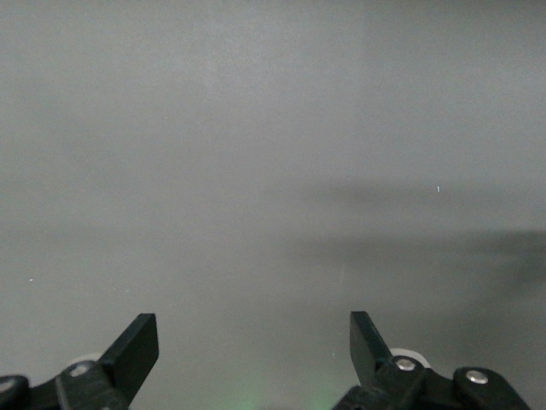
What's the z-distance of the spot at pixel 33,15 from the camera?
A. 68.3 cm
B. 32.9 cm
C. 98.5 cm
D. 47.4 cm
D.
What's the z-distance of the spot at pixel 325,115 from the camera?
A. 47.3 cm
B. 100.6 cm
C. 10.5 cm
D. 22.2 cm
A.
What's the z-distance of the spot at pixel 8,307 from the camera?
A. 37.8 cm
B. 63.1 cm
B.
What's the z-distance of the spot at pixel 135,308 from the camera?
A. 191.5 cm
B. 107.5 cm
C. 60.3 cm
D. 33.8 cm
C.
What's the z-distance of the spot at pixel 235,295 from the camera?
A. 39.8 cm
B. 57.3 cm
B.
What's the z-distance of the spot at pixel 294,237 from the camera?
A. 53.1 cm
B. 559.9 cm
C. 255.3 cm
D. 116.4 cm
A.
